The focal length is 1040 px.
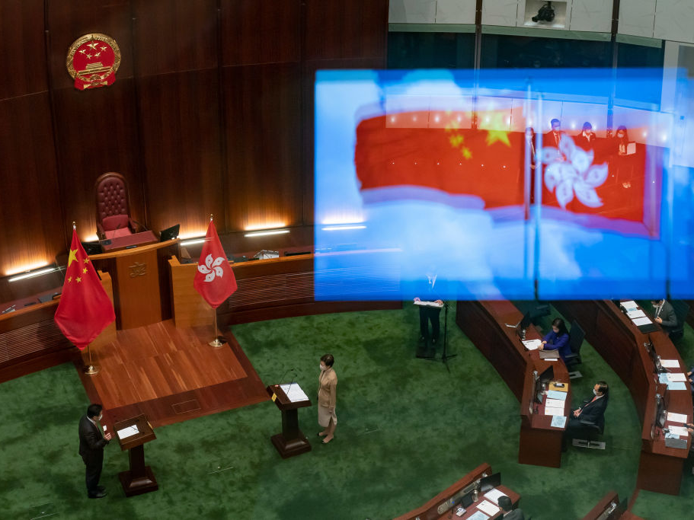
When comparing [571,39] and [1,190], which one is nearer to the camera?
[1,190]

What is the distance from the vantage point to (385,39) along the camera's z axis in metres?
12.8

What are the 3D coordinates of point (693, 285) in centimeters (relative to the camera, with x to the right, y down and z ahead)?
(402, 29, 1202)

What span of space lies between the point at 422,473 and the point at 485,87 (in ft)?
24.0

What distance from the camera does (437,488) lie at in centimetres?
939

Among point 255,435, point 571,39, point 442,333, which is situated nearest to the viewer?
point 255,435

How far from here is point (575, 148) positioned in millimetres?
15343

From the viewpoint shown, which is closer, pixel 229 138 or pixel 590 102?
pixel 229 138

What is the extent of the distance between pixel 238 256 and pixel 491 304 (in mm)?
3063

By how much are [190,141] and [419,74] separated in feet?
13.3

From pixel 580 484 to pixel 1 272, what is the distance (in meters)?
6.63

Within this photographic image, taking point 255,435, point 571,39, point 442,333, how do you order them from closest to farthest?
point 255,435 → point 442,333 → point 571,39

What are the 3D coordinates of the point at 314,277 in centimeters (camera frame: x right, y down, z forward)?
(-39, 21, 1222)

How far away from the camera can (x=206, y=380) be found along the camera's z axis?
35.9 ft

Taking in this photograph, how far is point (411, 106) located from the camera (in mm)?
14730

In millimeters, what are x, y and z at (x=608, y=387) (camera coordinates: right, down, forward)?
(2545, 1247, 10105)

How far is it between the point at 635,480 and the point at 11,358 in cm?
632

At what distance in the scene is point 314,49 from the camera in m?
12.6

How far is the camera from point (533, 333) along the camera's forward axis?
35.7ft

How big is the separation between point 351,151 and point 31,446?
225 inches

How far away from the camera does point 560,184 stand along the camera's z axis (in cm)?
1516

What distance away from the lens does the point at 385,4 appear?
12.6m

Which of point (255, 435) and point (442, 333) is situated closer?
point (255, 435)
